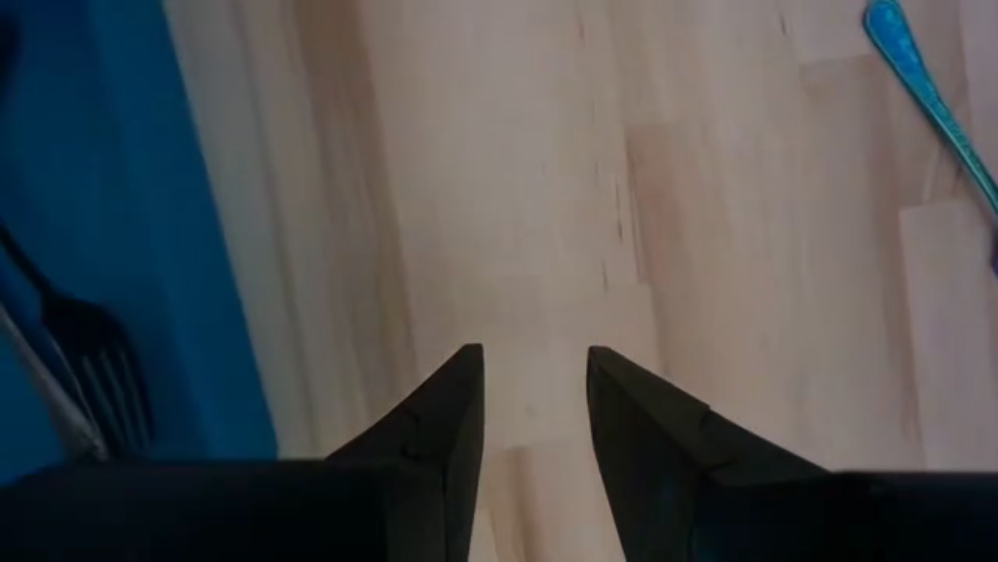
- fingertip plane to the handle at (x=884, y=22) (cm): 17.9
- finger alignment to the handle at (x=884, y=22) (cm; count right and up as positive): 17.7, 9.3
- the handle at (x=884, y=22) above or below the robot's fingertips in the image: above
